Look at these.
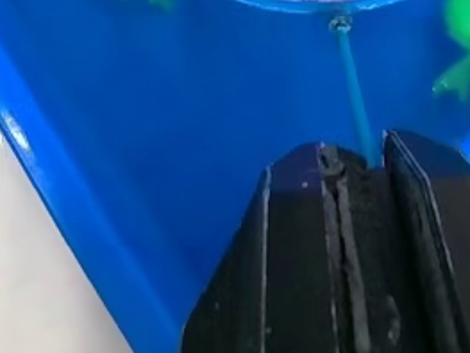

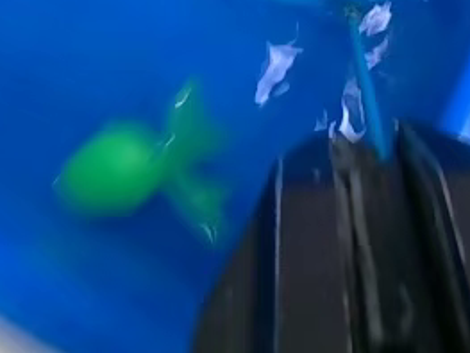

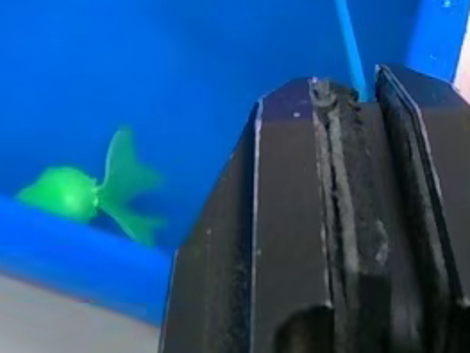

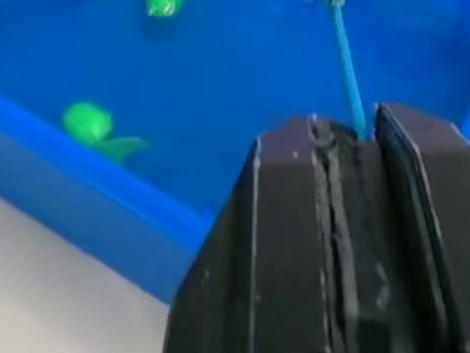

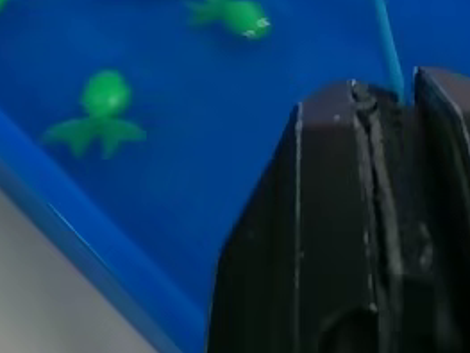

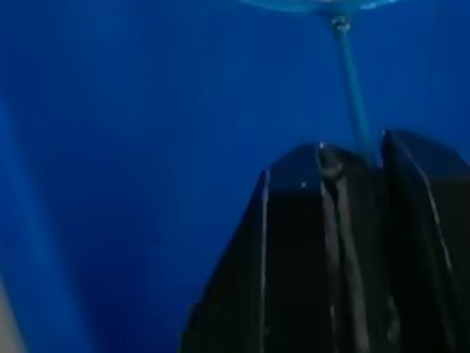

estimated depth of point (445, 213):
3in
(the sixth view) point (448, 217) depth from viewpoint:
3in
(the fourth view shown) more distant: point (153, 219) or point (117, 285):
point (117, 285)
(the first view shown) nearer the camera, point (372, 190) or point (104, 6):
point (372, 190)
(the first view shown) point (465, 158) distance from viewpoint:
3in
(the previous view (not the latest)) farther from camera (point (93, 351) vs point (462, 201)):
point (93, 351)
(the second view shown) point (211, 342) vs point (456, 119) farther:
point (456, 119)
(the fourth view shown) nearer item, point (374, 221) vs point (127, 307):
point (374, 221)
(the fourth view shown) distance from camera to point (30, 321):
10in
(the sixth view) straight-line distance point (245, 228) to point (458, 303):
1in
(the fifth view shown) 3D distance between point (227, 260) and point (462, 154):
1in
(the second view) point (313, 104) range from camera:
6in
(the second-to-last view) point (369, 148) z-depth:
3in
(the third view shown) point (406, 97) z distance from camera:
3in
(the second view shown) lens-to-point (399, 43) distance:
6in
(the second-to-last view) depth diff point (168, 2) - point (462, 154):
9in
